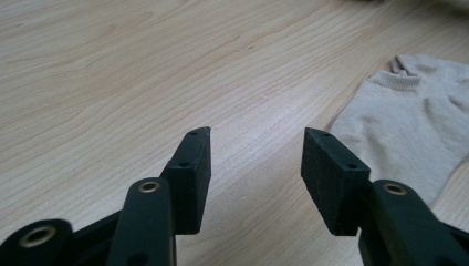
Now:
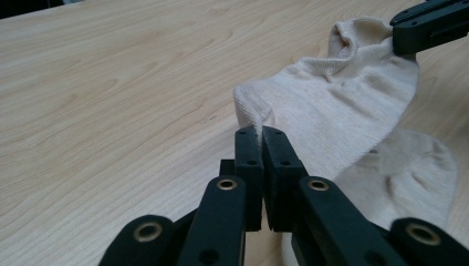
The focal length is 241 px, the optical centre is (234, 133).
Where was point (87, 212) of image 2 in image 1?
[142, 121]
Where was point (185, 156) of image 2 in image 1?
[227, 79]
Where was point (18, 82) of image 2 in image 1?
[57, 13]
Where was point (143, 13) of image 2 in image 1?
out of view
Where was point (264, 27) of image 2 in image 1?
out of view
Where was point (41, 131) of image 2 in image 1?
[87, 55]
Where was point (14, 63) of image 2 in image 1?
out of view
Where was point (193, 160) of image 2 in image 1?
[235, 82]
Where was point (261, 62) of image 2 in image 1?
[295, 0]
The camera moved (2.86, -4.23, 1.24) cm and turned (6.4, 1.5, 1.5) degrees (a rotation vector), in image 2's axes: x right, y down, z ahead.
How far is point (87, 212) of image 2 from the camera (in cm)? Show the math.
Match in image 1: (142, 121)
Lens distortion: small
Without the rotation = (142, 121) rotated by (-6.4, -1.5, -1.5) degrees = (135, 150)
Shift in y = 150 − 212 = -62 px
Pixels from centre = 150 − 133 = 17 px
Depth = (focal length × move down − pixels from centre × move ahead) ÷ shift = (241 × (-4.23) − 17 × 1.24) ÷ (-62) = (-1019.43 − 21.08) ÷ (-62) = -1040.51 ÷ (-62) = 16.8 cm
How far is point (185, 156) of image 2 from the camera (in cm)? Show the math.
Match in image 1: (227, 79)
Lens distortion: small
Without the rotation = (227, 79) rotated by (-6.4, -1.5, -1.5) degrees = (220, 107)
Shift in y = 107 − 156 = -49 px
Pixels from centre = 107 − 133 = -26 px
Depth = (focal length × move down − pixels from centre × move ahead) ÷ shift = (241 × (-4.23) − (-26) × 1.24) ÷ (-49) = (-1019.43 − (-32.24)) ÷ (-49) = -987.19 ÷ (-49) = 20.1 cm
